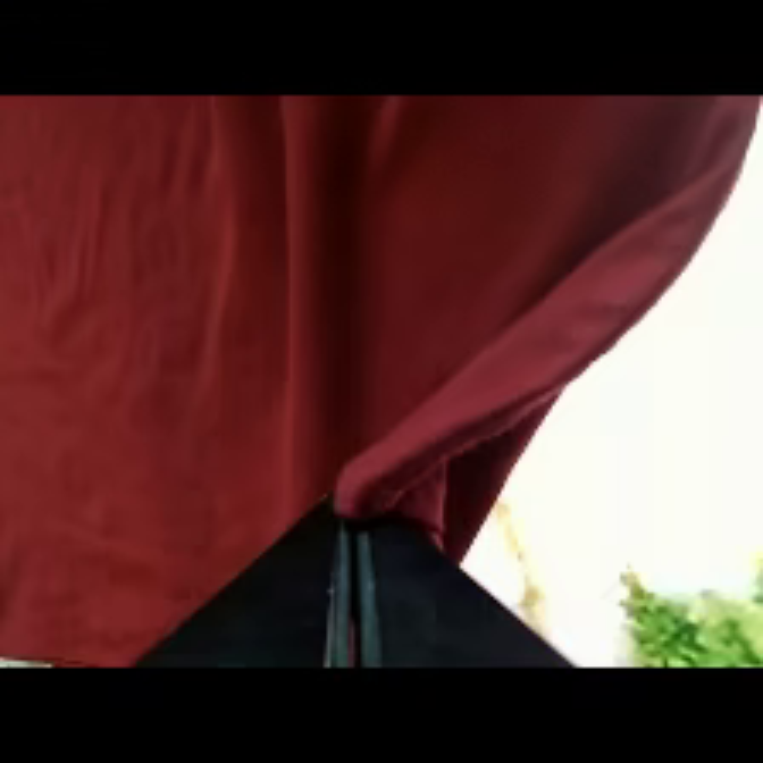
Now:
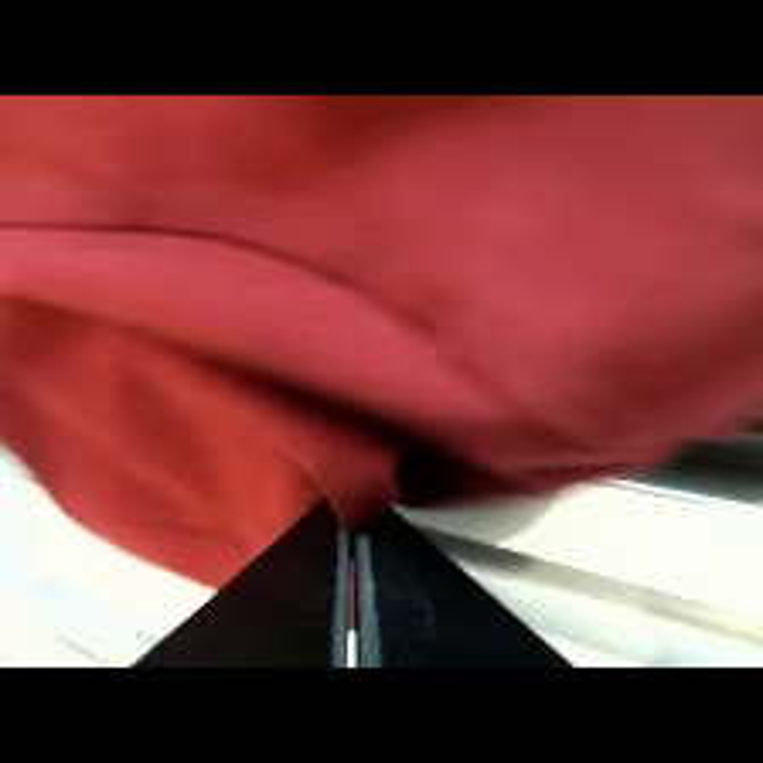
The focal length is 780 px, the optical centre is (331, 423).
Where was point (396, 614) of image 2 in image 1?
on the gripper
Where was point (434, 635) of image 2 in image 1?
on the gripper
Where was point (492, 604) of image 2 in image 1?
on the gripper
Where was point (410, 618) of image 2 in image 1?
on the gripper
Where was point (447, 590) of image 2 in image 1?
on the gripper
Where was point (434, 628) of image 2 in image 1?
on the gripper
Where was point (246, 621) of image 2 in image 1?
on the gripper
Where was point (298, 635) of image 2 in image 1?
on the gripper
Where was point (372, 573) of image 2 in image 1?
on the gripper
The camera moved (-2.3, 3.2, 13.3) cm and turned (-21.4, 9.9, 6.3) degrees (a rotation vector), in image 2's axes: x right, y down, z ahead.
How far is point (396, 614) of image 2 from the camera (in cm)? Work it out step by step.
Match in image 1: it moves with the camera, so can't triangulate
Depth ≈ 11.2 cm
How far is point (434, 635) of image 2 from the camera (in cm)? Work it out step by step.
Match in image 1: it moves with the camera, so can't triangulate
Depth ≈ 10.4 cm
